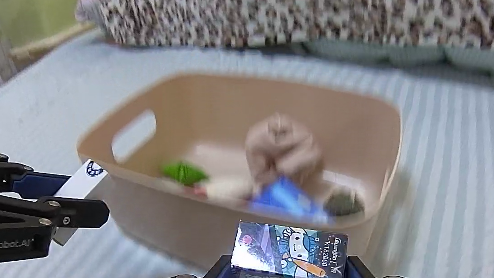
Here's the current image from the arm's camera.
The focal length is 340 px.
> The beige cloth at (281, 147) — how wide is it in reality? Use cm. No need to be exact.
I'd put it at 8 cm.
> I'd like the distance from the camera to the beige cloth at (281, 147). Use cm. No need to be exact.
It's 35 cm away.
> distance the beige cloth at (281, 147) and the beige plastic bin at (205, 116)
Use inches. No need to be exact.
It's about 6 in.
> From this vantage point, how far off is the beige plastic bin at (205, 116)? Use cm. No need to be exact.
I'd say 44 cm.
